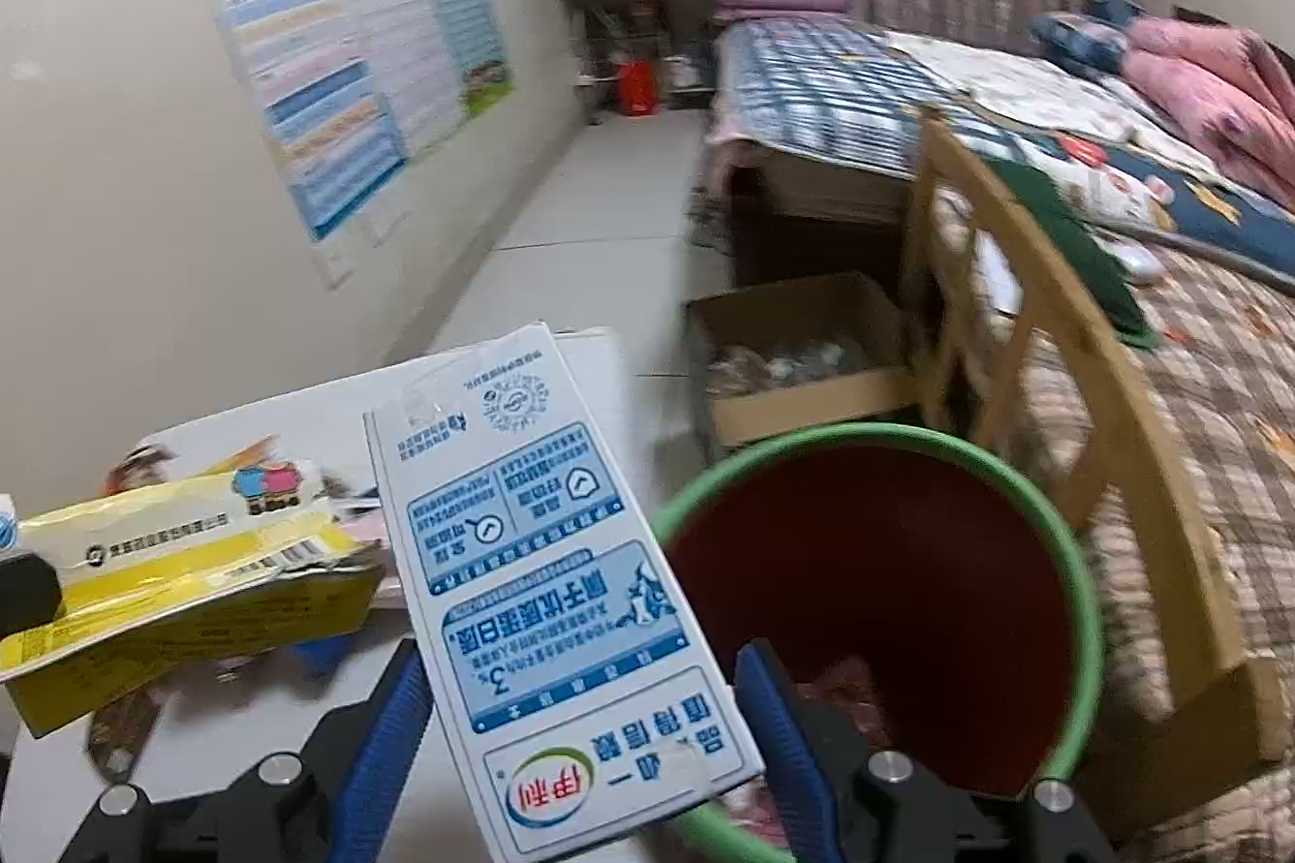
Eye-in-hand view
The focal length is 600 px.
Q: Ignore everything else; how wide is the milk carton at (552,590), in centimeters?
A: Approx. 5.0 cm.
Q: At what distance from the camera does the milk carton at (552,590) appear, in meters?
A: Approx. 0.109 m.
